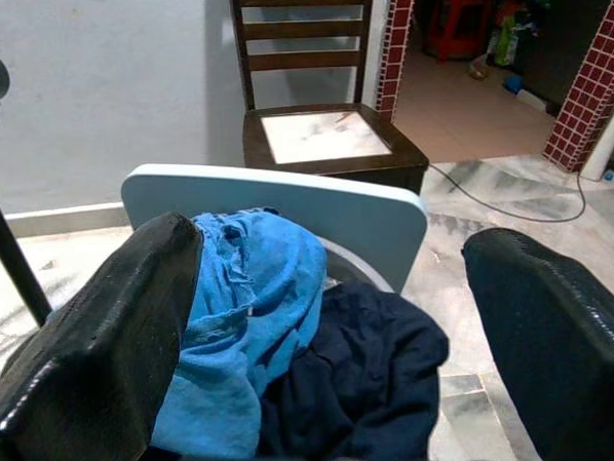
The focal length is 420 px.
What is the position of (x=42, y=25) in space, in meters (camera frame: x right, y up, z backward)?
(-0.665, 0.516, -1.024)

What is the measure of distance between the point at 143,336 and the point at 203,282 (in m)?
0.261

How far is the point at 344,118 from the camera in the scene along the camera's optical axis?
113.8cm

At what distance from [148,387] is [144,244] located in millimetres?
25

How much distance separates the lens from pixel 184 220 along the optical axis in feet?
0.307

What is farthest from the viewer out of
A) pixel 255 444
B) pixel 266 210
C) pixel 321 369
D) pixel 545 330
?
pixel 266 210

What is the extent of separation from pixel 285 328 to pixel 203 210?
225 millimetres

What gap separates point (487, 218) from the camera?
59.61 inches

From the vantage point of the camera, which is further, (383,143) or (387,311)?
(383,143)

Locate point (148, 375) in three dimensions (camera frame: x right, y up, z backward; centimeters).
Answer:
(-2.7, -2.5, -7.0)

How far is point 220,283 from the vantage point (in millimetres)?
331

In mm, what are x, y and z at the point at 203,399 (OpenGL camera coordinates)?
(-70, -114, -277)

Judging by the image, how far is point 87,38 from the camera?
1066 millimetres

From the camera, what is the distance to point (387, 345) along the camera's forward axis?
35.2 cm

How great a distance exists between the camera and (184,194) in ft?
1.659

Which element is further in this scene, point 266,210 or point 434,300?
point 434,300

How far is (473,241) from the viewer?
4.02 inches

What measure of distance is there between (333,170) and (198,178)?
458mm

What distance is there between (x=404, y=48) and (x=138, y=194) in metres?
1.029

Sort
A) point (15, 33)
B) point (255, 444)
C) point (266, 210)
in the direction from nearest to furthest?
point (255, 444), point (266, 210), point (15, 33)

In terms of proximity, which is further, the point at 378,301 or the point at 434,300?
the point at 434,300

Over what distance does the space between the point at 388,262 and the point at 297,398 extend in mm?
234

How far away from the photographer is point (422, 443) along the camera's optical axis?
310 mm
